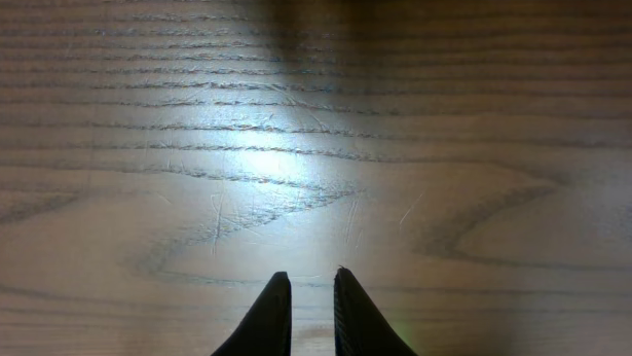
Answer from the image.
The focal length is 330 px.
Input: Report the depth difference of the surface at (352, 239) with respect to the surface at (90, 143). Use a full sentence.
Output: The distance from the camera to the surface at (352, 239) exceeds that to the surface at (90, 143) by 3.3 cm.
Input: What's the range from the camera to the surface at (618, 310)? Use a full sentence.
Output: From the lens, the surface at (618, 310) is about 19.4 cm away.
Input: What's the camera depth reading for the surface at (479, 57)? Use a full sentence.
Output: The surface at (479, 57) is at a depth of 10.8 cm.
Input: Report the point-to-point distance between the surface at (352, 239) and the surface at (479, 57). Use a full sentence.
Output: The vector from the surface at (352, 239) to the surface at (479, 57) has a length of 8.8 cm.
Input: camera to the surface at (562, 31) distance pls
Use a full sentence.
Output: The surface at (562, 31) is at a depth of 10.4 cm.
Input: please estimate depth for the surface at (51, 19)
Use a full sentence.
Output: The surface at (51, 19) is at a depth of 9.6 cm.
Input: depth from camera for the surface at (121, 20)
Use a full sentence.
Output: In this image, the depth of the surface at (121, 20) is roughly 9.7 cm.
